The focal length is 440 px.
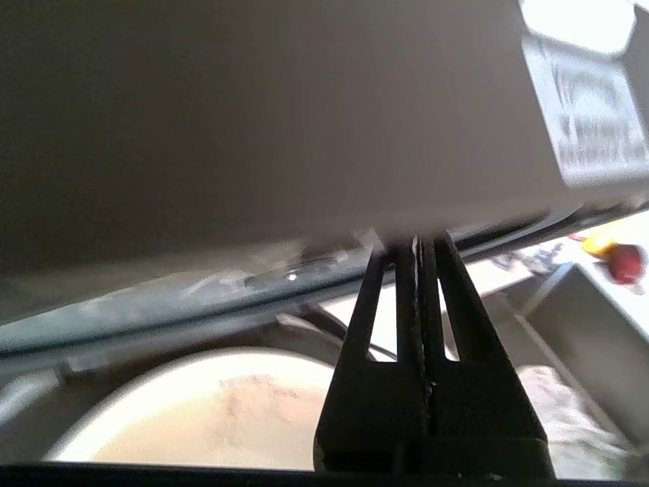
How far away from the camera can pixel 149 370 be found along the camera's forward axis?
298 mm

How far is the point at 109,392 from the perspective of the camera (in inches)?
11.14

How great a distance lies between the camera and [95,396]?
279 mm

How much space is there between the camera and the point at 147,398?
11.05 inches

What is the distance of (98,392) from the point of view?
11.09 inches

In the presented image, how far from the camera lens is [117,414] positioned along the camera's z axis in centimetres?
26.7

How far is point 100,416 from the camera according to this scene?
0.866 feet
